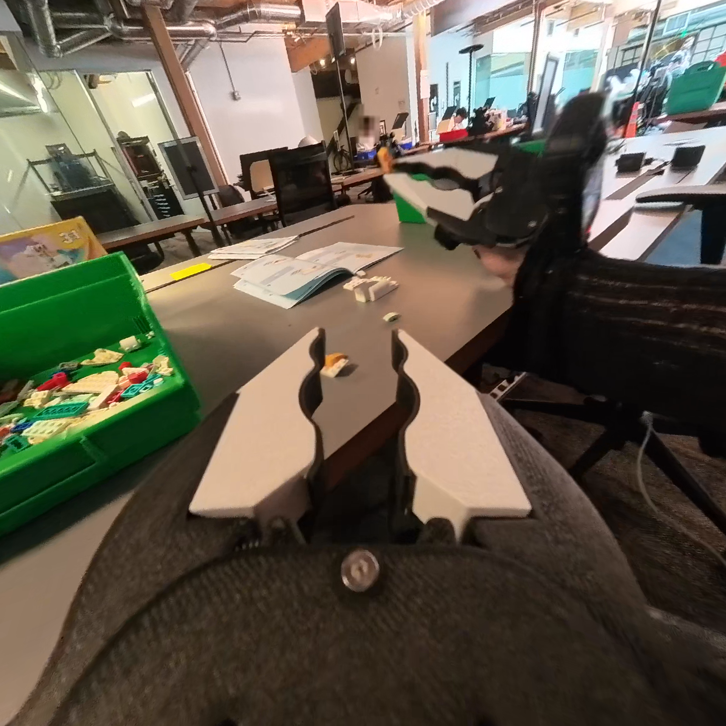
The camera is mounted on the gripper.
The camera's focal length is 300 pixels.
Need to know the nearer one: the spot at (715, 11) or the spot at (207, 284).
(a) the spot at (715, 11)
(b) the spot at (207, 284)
(b) the spot at (207, 284)
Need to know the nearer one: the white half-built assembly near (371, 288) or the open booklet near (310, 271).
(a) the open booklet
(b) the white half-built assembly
(b) the white half-built assembly
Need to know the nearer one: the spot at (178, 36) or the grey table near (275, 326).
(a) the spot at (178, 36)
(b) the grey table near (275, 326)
(b) the grey table near (275, 326)
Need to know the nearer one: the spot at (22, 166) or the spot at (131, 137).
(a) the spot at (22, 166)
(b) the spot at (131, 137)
(a) the spot at (22, 166)
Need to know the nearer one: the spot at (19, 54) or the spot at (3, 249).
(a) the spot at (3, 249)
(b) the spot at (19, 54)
(a) the spot at (3, 249)
